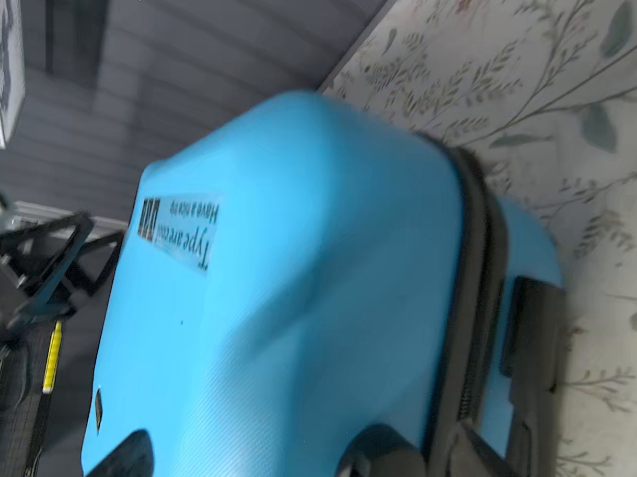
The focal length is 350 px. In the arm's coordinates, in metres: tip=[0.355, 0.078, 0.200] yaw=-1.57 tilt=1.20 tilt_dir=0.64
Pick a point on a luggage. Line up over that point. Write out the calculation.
Luggage: pixel (334, 311)
Going straight down, the gripper lands at: (545, 427)
Offset right in the picture: about -0.009 m
Offset up in the picture: about 0.040 m
Picture right, in the arm's axes = (cos(yaw), sin(yaw)) = (cos(-1.57), sin(-1.57)) = (0.001, -1.000)
Picture up, in the arm's axes = (-sin(yaw), cos(yaw)) = (1.000, 0.001)
Move = offset right * picture right + offset up * picture up = -0.009 * (0.001, -1.000) + 0.040 * (1.000, 0.001) = (0.040, 0.009) m
New position = tip + move = (0.355, 0.078) + (0.040, 0.009) = (0.395, 0.087) m
Distance to move = sqrt(0.040^2 + 0.009^2) = 0.041 m
Lined up before the move (within 0.02 m)? 0.041 >= 0.02, so no
